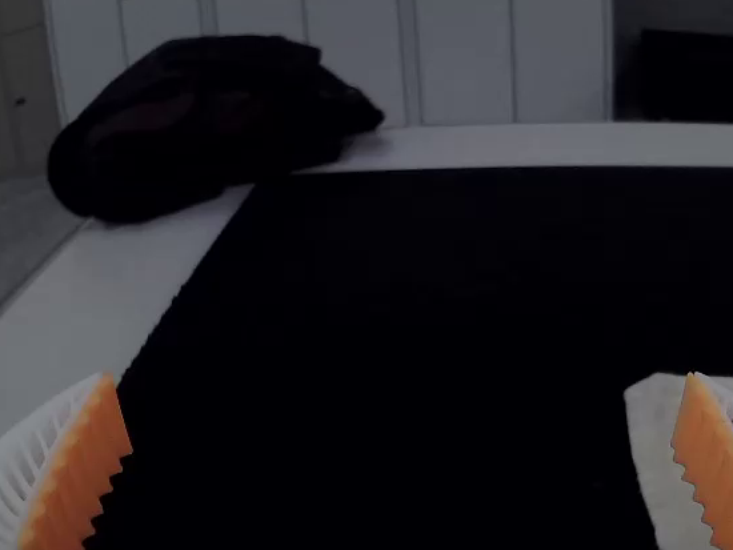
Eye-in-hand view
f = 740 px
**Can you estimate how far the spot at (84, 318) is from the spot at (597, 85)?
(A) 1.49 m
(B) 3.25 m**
B

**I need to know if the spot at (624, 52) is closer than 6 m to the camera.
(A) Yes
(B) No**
A

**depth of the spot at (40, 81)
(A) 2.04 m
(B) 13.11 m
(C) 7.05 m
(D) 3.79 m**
D

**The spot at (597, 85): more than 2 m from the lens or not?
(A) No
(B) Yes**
B

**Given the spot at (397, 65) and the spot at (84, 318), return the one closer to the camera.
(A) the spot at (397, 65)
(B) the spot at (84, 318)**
B

